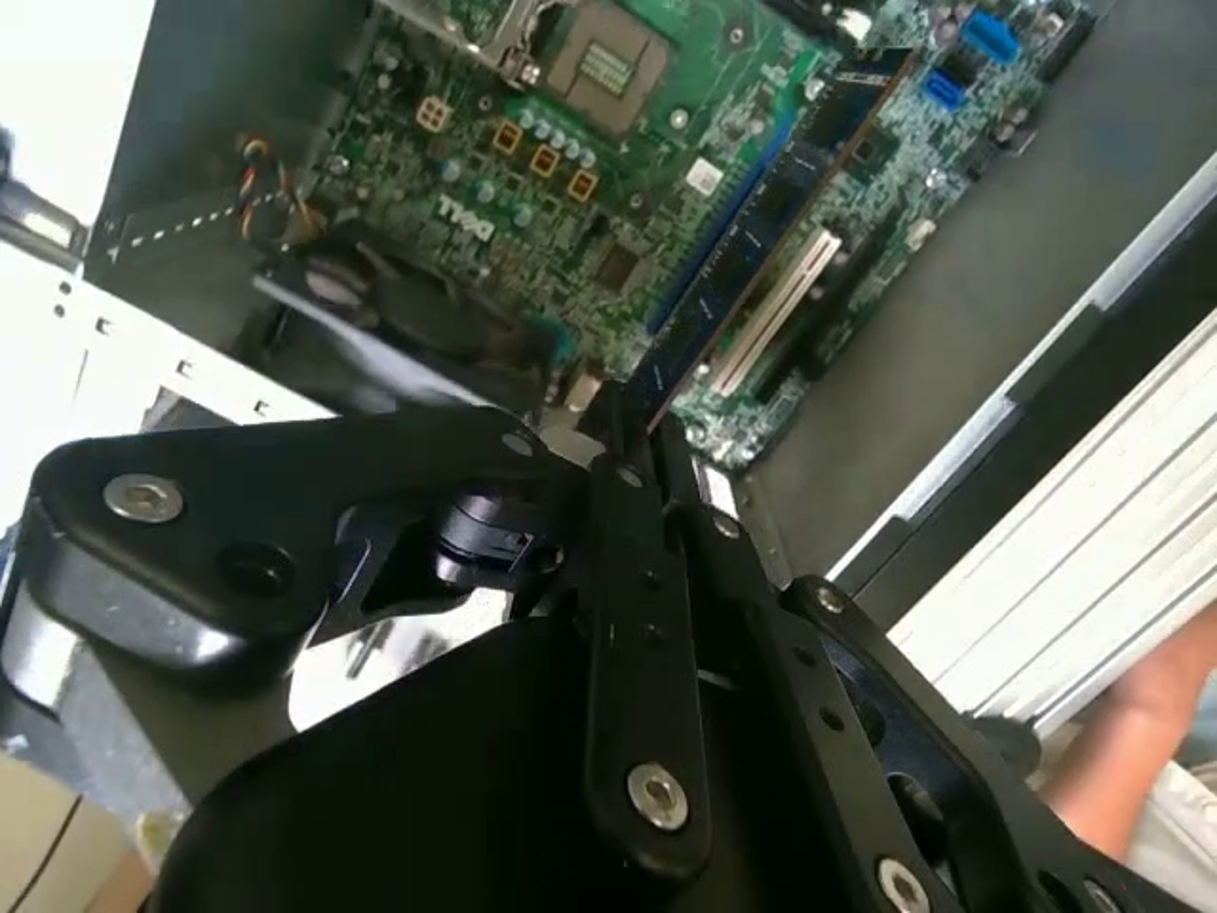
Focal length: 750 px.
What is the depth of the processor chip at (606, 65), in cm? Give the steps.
Physical size ~ 4.1 cm
Opposite edges: (563, 41), (650, 91)
Size in the image = sqrt((650 - 563)**2 + (91 - 41)**2) = 100 px
Distance from the camera = focal length * physical size / size in the image = 750 * 4.1 / 100 = 30.7 cm
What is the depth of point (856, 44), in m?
0.287
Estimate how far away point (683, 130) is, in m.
0.319
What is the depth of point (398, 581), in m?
0.103
